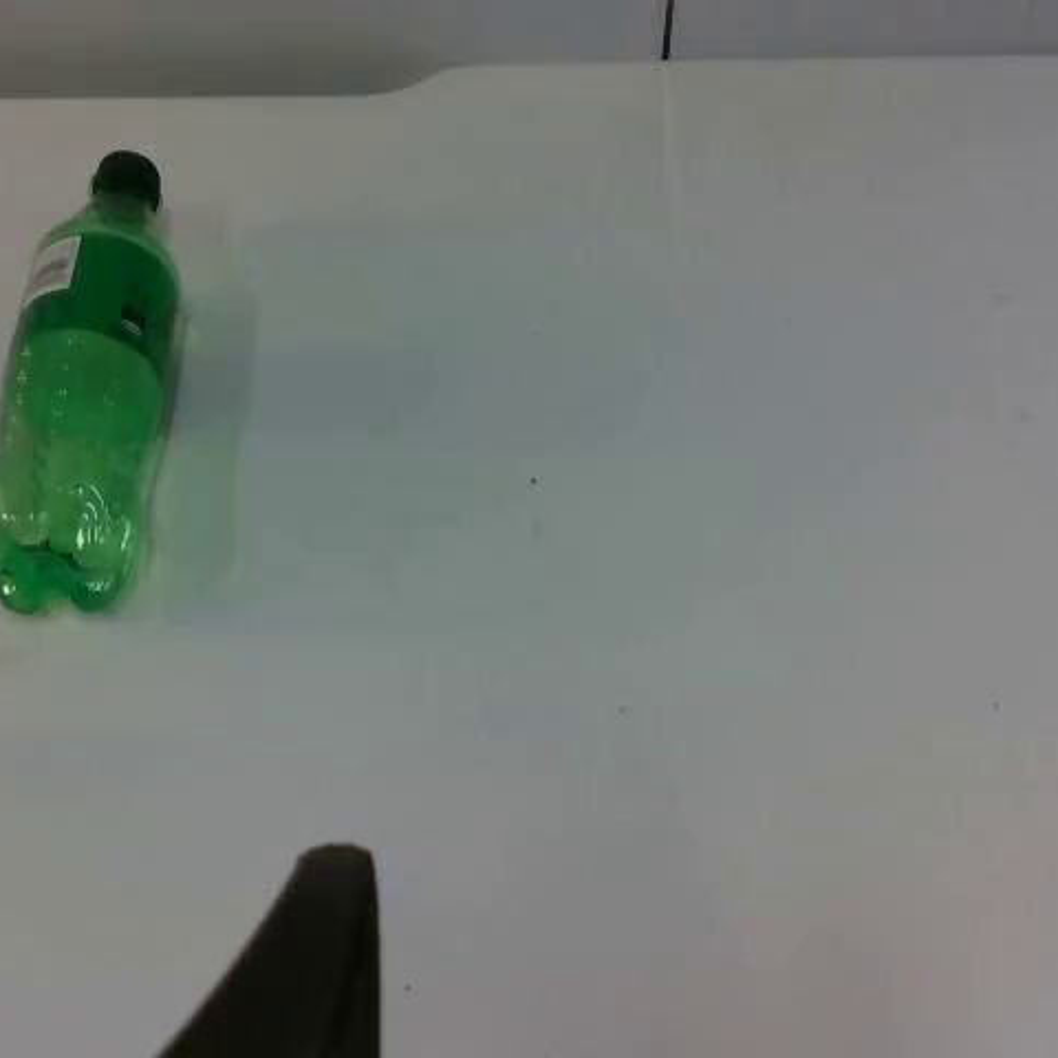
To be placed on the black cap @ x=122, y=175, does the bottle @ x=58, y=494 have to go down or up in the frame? up
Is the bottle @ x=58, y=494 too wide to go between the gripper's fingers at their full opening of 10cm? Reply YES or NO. NO
